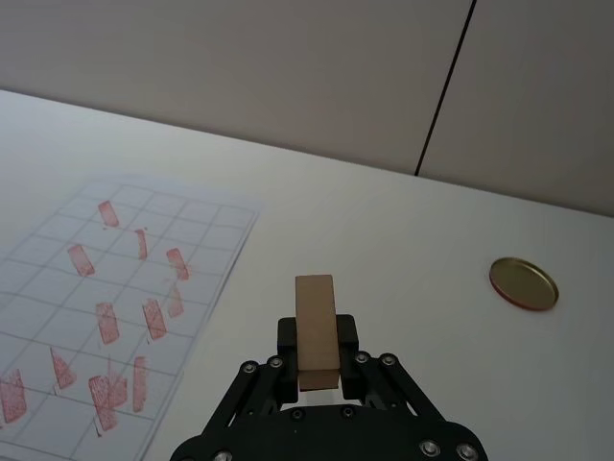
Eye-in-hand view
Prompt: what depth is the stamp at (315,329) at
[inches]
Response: 6.7 inches

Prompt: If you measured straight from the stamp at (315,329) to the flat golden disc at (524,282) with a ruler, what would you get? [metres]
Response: 0.280 metres

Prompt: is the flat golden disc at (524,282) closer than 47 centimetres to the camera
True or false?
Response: true

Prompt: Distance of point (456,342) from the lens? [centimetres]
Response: 31.6 centimetres

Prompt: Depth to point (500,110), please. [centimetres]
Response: 42.4 centimetres

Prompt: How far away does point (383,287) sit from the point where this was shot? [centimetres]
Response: 34.8 centimetres

